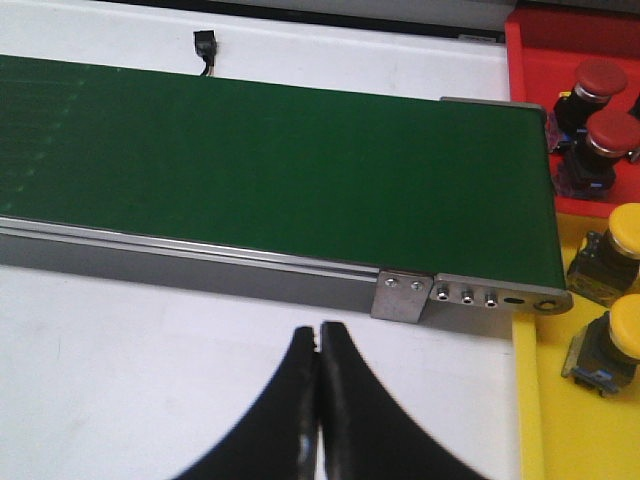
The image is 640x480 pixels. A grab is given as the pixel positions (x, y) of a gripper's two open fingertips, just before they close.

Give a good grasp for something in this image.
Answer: [[185, 54], [226, 53]]

